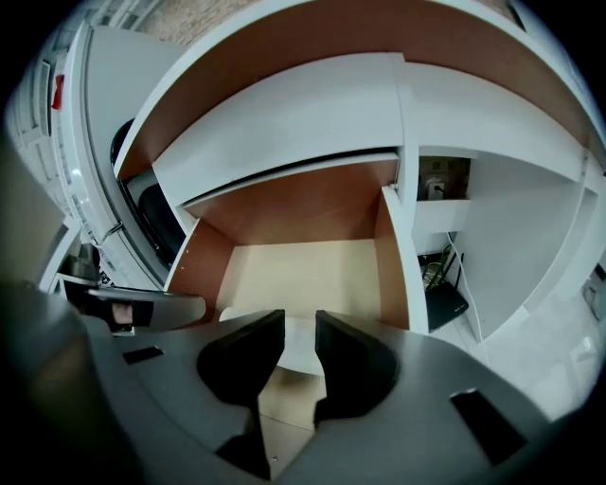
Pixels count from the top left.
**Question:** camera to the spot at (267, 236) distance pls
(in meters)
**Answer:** 0.233 m

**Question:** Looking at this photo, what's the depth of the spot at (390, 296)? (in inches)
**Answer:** 4.5 in

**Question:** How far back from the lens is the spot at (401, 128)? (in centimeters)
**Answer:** 8.0 cm

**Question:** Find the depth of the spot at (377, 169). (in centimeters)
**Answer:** 11.1 cm

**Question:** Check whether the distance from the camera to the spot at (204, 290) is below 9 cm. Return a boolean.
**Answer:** false

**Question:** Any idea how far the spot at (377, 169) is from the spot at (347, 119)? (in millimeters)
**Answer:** 49 mm

